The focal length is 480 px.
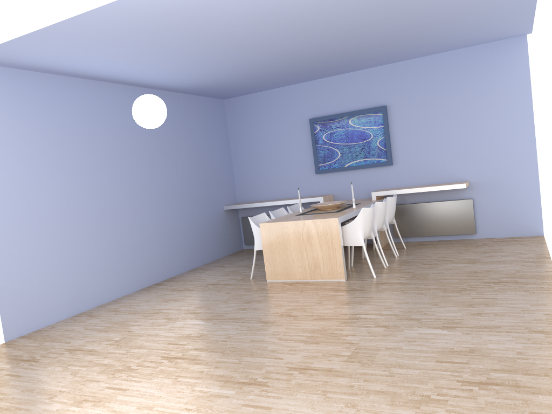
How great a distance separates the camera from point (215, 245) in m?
7.90

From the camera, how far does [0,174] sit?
4702 millimetres

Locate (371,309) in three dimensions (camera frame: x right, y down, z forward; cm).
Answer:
(84, 90, 423)

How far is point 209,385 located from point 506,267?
3.56 metres

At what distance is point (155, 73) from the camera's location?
5.88 m

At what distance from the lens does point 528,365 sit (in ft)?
9.20

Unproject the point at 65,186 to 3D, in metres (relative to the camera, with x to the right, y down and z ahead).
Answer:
(-2.36, -0.23, 5.37)

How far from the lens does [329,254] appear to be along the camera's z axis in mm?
5408

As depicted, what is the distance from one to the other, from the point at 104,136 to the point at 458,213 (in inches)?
195

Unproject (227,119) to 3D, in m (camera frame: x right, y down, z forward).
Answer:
(-0.87, -1.55, 8.50)

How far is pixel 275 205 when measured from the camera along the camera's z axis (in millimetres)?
7754

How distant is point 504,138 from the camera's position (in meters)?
6.57

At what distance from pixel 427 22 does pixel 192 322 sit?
13.0 ft

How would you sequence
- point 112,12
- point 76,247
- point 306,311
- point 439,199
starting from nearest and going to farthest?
point 112,12
point 306,311
point 76,247
point 439,199

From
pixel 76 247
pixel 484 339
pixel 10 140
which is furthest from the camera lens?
pixel 76 247

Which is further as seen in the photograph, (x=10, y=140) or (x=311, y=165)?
(x=311, y=165)

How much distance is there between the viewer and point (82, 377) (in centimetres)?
348

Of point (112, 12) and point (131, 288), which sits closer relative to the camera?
point (112, 12)

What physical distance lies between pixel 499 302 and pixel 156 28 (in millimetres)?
3781

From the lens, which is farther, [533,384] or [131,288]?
[131,288]

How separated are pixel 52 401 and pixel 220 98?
239 inches

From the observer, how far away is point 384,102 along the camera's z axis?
724 centimetres

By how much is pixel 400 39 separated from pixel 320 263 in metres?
2.84
